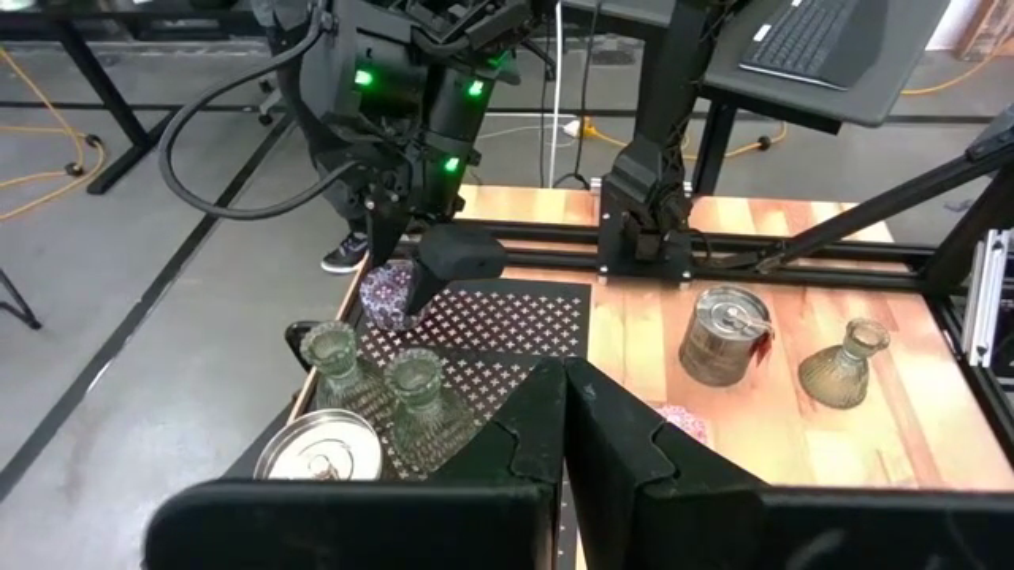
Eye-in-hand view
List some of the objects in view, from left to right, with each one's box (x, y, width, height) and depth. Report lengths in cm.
- black patterned mat: [225, 279, 366, 289]; 47.1 cm
- silver metal canister: [254, 408, 129, 73]; 31.6 cm
- silver metal canister: [680, 287, 92, 99]; 52.6 cm
- black keyboard: [740, 0, 149, 90]; 94.1 cm

